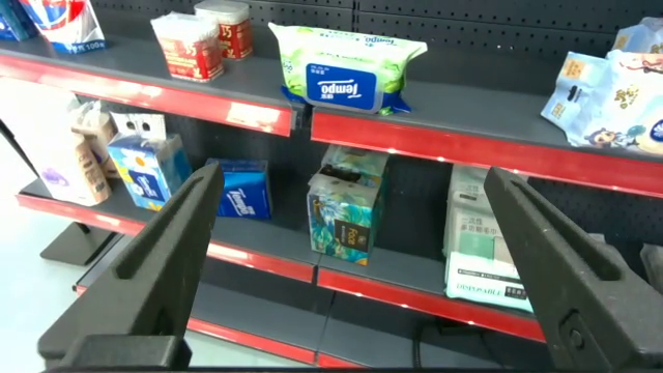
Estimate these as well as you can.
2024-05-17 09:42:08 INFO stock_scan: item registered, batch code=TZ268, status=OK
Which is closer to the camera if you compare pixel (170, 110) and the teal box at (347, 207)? Pixel (170, 110).
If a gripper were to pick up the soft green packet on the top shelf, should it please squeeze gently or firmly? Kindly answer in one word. Gently
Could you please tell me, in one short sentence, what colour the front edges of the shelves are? The front edges of the shelves are red.
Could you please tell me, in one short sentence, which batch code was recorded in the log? The recorded batch code was TZ268.
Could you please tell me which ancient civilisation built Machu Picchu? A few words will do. The Inca civilisation
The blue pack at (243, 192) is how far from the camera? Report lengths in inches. About 31.5 in.
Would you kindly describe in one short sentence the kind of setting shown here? It looks like a store-style display with packaged goods on shelves.
